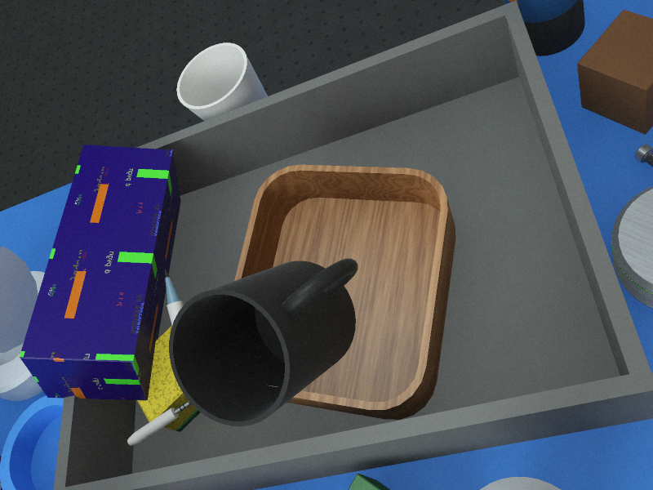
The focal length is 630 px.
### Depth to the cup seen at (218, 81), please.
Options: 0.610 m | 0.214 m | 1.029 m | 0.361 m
0.610 m

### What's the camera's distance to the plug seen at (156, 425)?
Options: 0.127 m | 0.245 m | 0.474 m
0.474 m

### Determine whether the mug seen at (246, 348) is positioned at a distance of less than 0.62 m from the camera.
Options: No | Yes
Yes

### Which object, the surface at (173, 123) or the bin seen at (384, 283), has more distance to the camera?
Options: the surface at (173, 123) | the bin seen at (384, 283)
the surface at (173, 123)

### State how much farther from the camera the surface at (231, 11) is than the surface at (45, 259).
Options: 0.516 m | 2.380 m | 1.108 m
1.108 m

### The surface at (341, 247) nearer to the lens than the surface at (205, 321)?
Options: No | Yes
No

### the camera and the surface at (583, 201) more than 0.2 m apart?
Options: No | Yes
Yes

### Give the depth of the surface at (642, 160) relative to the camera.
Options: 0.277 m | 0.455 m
0.455 m

